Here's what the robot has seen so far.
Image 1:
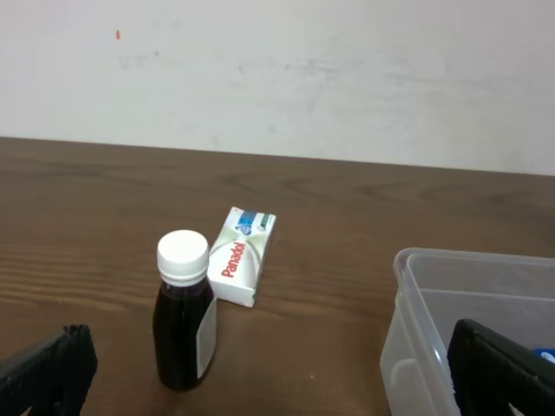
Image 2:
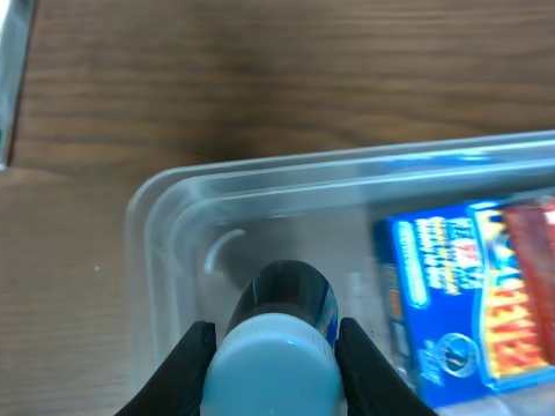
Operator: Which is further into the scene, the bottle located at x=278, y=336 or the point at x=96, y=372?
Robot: point at x=96, y=372
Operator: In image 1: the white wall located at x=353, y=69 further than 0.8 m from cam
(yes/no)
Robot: no
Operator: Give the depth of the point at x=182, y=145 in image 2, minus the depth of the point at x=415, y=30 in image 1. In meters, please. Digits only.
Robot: -0.296
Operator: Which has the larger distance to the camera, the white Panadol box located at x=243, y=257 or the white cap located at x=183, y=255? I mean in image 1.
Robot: white Panadol box
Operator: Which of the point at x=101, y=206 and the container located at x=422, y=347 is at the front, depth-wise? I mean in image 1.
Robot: container located at x=422, y=347
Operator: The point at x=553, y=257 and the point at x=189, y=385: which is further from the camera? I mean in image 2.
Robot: point at x=553, y=257
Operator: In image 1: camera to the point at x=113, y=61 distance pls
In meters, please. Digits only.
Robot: 0.535
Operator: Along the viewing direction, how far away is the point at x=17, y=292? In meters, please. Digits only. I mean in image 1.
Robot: 0.317
